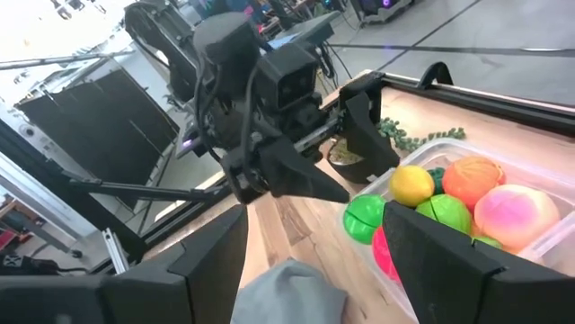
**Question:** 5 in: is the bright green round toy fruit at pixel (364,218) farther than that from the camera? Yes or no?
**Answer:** Yes.

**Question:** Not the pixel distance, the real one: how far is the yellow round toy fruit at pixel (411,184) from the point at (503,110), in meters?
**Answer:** About 0.229 m.

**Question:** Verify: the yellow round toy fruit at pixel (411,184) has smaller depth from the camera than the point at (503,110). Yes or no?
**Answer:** Yes.

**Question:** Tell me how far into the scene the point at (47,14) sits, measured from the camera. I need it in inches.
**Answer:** 150.7 in or so.

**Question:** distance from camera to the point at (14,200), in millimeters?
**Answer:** The depth is 3762 mm.

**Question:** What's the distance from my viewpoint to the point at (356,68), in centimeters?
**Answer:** Maybe 352.2 cm.

